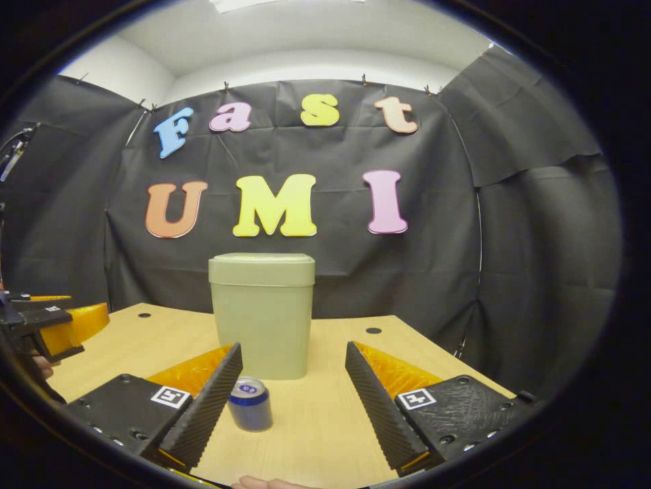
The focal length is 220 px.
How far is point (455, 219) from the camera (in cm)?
75.0
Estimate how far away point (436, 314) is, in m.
0.771
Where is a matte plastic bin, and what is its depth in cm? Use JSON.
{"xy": [260, 282], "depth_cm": 37.5}
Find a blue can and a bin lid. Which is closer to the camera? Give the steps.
Blue can: at (249, 403), depth ≈ 22.7 cm
Bin lid: at (237, 269), depth ≈ 37.1 cm
Compare the depths: 22.7 < 37.1
Closer to the camera: blue can
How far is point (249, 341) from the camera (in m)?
0.386
